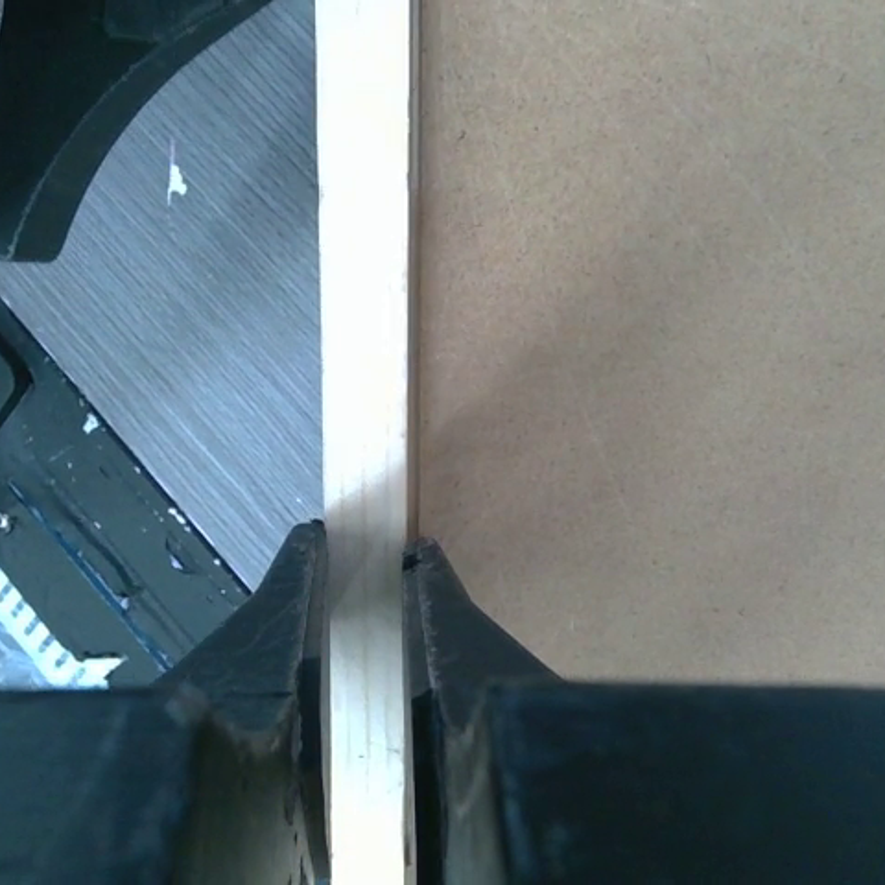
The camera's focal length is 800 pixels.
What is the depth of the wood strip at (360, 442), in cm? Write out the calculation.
True span ≈ 1.3 cm
Edges: (325, 442), (408, 442)
Apparent span = 408 - 325 = 83 px
Depth = focal length × true span / apparent span = 800 × 1.3 / 83 = 12.5 cm
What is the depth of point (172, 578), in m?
0.347
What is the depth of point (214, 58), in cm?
28.2
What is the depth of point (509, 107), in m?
0.147
